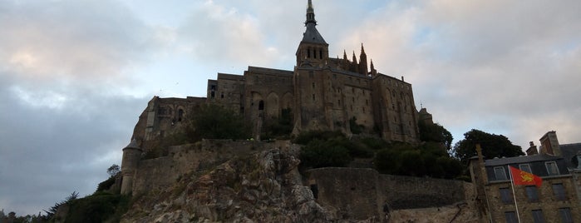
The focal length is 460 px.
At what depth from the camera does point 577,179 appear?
1131 inches

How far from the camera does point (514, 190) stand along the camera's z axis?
1156 inches

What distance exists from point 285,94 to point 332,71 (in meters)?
8.22

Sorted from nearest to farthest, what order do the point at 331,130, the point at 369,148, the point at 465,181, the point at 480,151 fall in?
the point at 480,151
the point at 465,181
the point at 369,148
the point at 331,130

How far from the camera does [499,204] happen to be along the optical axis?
1158 inches

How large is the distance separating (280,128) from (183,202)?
34.7m

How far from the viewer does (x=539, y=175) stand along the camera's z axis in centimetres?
2972

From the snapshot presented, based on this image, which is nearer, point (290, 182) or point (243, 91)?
point (290, 182)

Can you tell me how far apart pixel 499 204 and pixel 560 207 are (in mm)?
3449

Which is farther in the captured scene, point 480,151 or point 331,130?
point 331,130

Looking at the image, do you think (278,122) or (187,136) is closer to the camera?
(187,136)

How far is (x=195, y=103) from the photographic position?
239ft

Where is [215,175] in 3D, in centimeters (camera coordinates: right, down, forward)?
(-550, 473, 3394)

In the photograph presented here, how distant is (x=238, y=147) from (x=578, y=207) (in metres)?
25.0

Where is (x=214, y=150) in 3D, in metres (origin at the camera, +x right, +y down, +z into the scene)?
(-6.53, 3.30, 39.44)

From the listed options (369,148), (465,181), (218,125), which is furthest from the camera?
(369,148)

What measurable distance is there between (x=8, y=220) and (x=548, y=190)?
6375 cm

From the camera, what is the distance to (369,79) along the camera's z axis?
76.5 metres

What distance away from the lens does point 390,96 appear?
74.0 meters

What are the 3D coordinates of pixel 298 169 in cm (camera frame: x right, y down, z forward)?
(69, 479, 3828)

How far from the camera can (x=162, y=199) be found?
115ft

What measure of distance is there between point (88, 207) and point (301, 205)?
748 inches

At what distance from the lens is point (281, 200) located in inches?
1298
